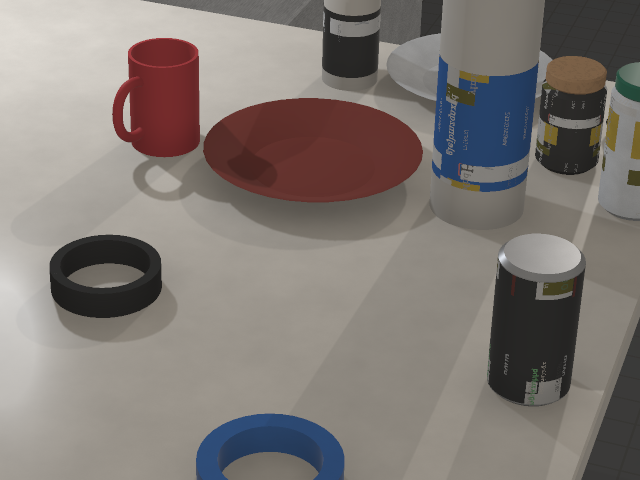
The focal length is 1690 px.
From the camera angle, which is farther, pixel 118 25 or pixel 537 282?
pixel 118 25

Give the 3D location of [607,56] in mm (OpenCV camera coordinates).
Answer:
(617, -394, 3617)

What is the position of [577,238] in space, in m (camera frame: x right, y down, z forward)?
(0.233, -0.001, 1.527)

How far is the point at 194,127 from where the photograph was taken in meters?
1.642

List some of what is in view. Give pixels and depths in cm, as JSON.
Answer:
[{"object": "can", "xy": [535, 319], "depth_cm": 126.2}, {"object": "mug", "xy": [161, 98], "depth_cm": 160.5}]

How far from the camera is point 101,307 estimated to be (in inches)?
54.85

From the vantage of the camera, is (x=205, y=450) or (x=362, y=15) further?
(x=362, y=15)

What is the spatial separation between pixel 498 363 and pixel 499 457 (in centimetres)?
8.2

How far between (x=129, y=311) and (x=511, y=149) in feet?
1.214

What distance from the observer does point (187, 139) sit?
5.377ft

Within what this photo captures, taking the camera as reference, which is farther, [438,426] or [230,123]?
[230,123]

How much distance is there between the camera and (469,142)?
4.894 feet

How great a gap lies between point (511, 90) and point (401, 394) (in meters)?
0.309

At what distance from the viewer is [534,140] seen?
1687 mm

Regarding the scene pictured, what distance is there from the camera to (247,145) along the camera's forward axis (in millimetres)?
1646

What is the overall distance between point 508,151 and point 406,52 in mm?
350

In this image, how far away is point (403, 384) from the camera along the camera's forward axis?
1329 mm

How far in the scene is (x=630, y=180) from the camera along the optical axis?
5.017 feet
